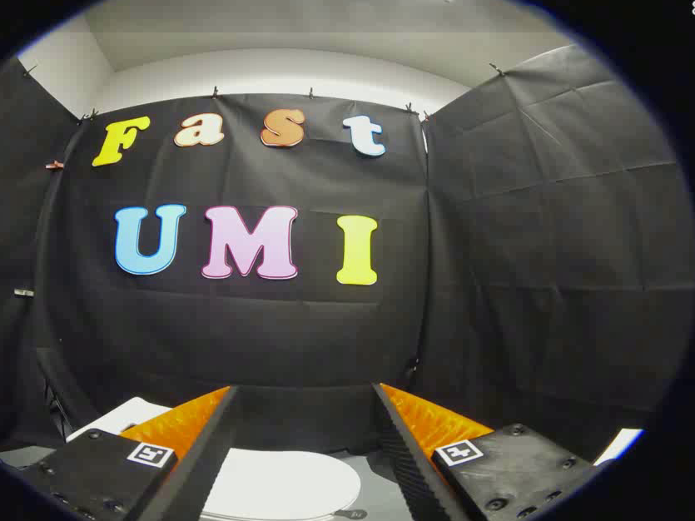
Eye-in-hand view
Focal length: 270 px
<question>quick q: point (x=311, y=380) under 200 cm from the cam? Yes or no?</question>
<answer>Yes</answer>
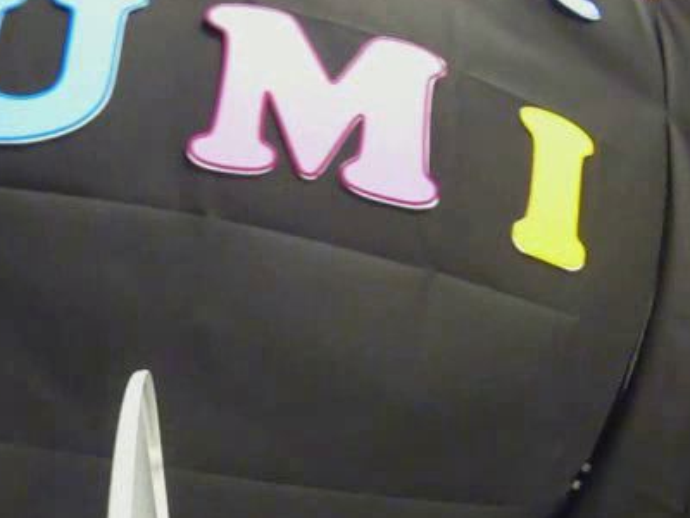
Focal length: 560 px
<question>quick q: the black cloth wall near (x=69, y=335) under 100 cm from the cam? Yes or no?</question>
<answer>Yes</answer>
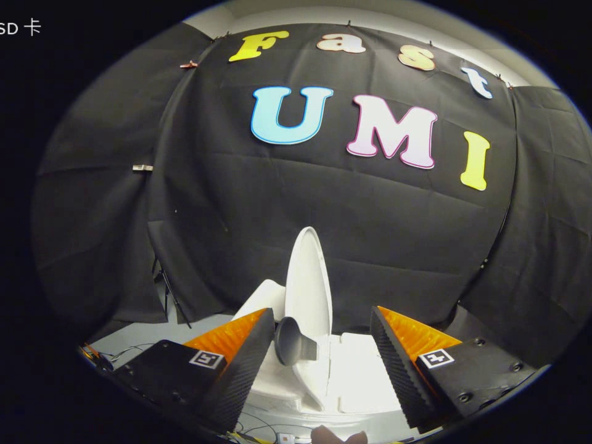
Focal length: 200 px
<question>quick q: point (x=420, y=315) under 35 cm from the cam? Yes or no?</question>
<answer>No</answer>
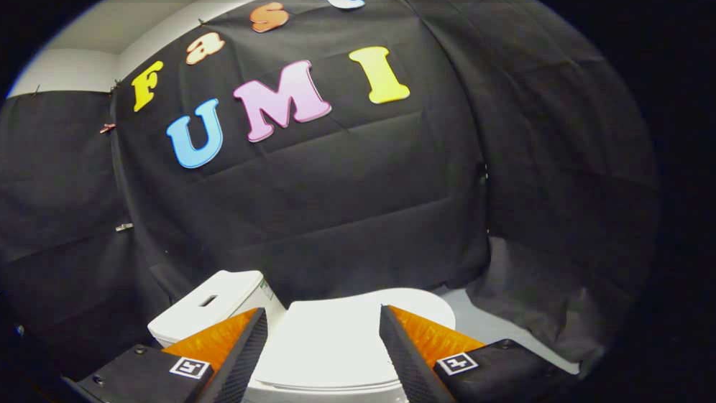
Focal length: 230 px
<question>quick q: point (x=365, y=167) under 39 cm from the cam? Yes or no?</question>
<answer>No</answer>
